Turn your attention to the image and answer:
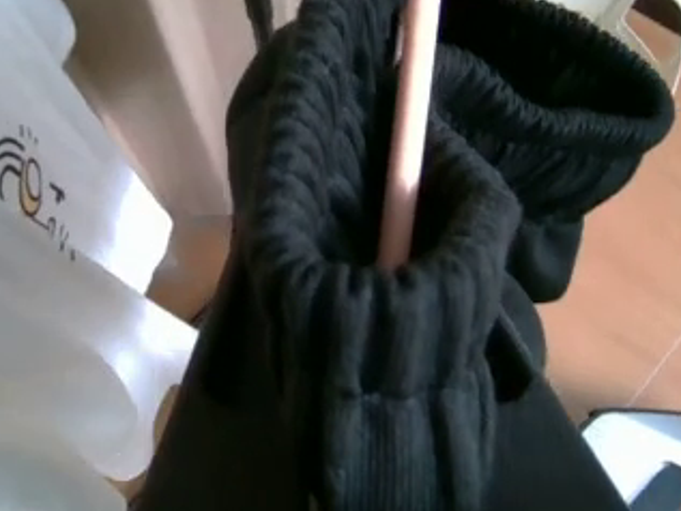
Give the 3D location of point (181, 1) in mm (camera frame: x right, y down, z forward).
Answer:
(-203, -324, 870)

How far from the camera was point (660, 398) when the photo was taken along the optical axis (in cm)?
131.7

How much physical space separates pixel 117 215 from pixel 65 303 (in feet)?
1.095

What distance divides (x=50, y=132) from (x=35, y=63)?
68 mm

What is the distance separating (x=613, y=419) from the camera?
3.292 feet

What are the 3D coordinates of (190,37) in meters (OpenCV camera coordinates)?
(-0.205, -0.296, 0.934)

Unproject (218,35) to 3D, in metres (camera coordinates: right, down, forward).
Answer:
(-0.181, -0.323, 1.010)

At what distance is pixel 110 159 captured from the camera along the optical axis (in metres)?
0.848

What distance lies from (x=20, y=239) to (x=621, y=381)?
1.141 m

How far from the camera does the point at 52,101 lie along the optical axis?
0.682 metres

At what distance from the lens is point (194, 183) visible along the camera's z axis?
1.238 metres

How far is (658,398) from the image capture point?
131.6cm

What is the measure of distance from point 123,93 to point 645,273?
1028 mm

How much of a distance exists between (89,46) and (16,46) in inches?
9.31

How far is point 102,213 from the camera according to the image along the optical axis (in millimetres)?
824

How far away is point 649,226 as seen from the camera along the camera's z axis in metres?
1.446

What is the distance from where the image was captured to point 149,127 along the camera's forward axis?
104.1 cm
